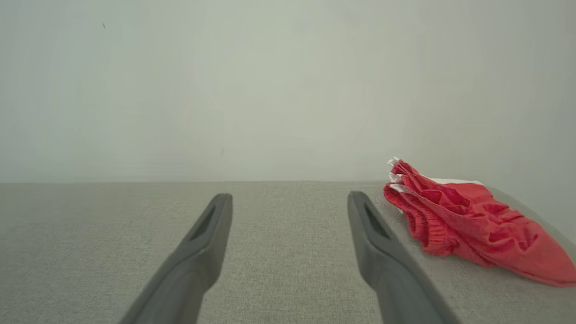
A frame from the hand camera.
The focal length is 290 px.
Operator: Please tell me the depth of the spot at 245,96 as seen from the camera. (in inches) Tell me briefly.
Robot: The spot at 245,96 has a depth from the camera of 22.9 in.
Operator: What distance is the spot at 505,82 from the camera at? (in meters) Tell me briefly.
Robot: Measured from the camera, the spot at 505,82 is 0.538 m away.
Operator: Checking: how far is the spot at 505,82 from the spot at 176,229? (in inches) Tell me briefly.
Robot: Taking depth into account, the spot at 505,82 and the spot at 176,229 are 24.4 in apart.
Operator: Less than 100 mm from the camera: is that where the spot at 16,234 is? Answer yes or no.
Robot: No.
